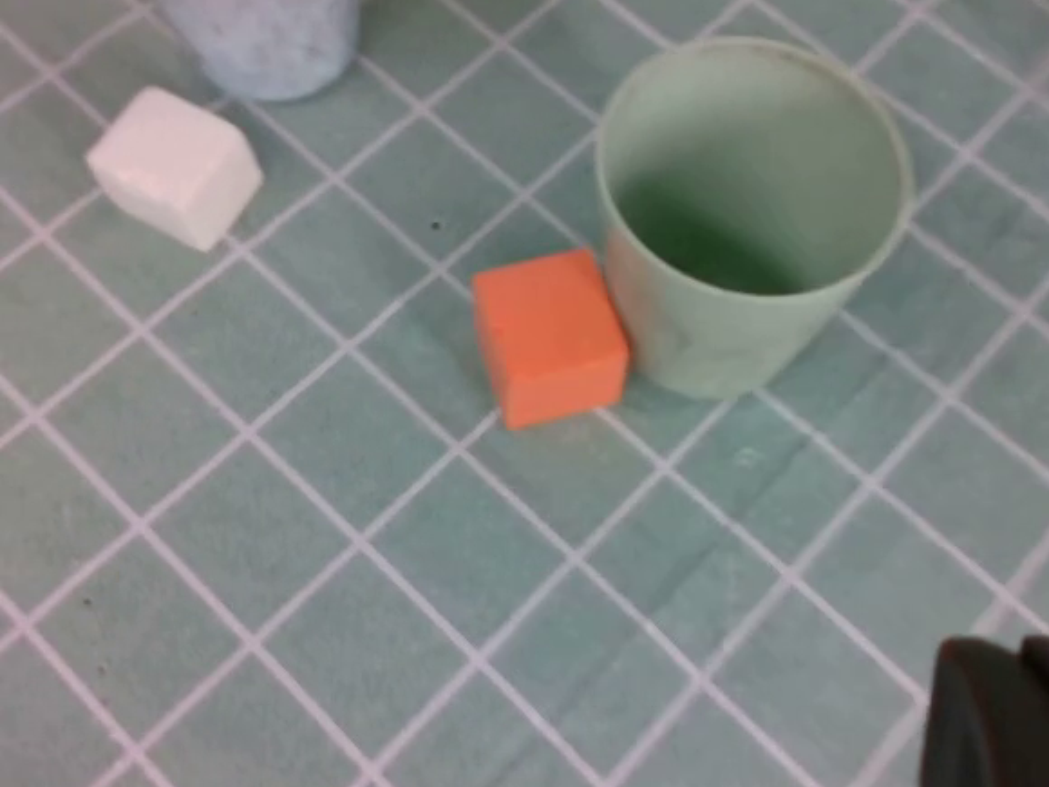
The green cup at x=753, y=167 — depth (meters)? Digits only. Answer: 0.32
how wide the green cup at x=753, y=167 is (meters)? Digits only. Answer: 0.08
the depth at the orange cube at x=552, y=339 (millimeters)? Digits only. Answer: 310
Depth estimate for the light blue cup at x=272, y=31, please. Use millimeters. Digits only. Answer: 345
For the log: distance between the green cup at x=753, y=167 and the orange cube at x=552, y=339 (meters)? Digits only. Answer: 0.08
